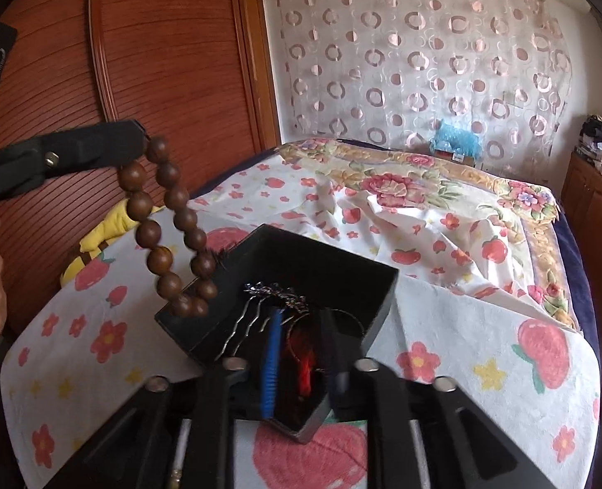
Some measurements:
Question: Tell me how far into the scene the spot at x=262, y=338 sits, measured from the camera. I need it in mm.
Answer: around 93 mm

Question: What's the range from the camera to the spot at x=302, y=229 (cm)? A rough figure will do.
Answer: around 64 cm

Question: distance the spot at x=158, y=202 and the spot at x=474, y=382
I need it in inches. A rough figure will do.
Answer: around 40 in

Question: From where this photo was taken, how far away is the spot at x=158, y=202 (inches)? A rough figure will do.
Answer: around 34 in

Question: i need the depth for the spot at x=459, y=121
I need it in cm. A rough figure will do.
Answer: around 141 cm

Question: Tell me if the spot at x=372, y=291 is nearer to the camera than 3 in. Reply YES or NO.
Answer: NO

